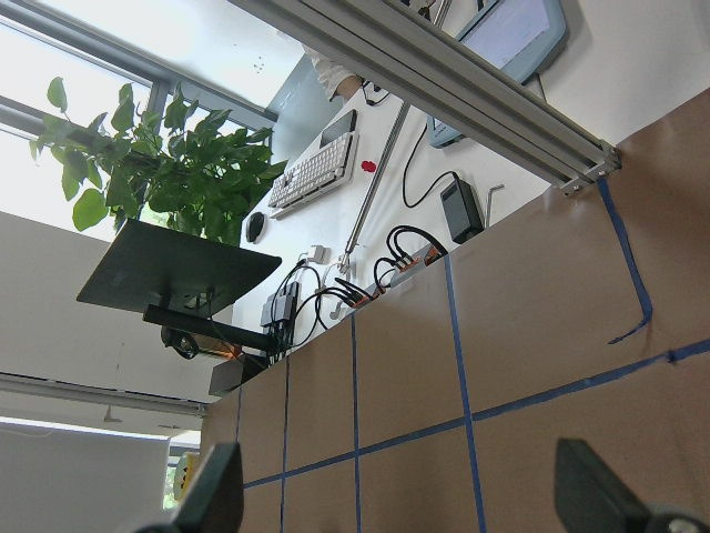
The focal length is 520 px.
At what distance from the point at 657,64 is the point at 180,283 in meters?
0.97

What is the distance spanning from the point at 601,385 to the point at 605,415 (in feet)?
0.09

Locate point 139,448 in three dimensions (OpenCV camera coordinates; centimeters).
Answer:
(-98.4, 81.9, 232.4)

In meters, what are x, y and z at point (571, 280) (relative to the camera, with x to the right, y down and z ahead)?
(0.236, 0.015, 0.568)

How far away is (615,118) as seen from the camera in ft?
2.19

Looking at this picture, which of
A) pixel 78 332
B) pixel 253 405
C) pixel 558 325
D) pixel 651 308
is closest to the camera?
pixel 651 308

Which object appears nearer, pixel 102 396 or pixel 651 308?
pixel 651 308

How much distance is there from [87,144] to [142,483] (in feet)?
5.75

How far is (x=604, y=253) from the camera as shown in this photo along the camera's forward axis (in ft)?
1.79

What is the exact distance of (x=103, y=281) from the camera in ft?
3.79

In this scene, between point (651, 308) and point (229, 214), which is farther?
point (229, 214)

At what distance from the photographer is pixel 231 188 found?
292.0cm

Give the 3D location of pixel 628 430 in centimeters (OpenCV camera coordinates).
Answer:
(25.0, 15.1, 47.5)

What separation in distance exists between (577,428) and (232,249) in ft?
2.39

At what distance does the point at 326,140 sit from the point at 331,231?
0.955 ft

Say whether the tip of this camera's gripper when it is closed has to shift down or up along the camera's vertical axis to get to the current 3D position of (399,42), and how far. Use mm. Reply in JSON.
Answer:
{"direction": "up", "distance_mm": 240}

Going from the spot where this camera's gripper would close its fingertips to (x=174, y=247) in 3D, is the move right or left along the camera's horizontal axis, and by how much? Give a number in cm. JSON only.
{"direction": "left", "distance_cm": 37.1}

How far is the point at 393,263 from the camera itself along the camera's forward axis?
0.91 meters

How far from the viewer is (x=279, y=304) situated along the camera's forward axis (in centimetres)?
131.7

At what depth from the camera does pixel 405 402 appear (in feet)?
2.43

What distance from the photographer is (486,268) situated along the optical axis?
680 millimetres

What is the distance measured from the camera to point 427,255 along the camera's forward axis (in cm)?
87.0

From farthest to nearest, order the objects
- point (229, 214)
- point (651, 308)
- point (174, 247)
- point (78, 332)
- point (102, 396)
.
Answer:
point (229, 214) → point (78, 332) → point (102, 396) → point (174, 247) → point (651, 308)

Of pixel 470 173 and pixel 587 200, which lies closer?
pixel 587 200

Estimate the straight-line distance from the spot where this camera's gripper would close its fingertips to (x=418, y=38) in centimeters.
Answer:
35.7

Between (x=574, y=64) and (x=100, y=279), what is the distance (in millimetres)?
1027

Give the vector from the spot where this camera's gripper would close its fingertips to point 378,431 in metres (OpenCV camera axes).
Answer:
(0.020, 0.190, 0.614)
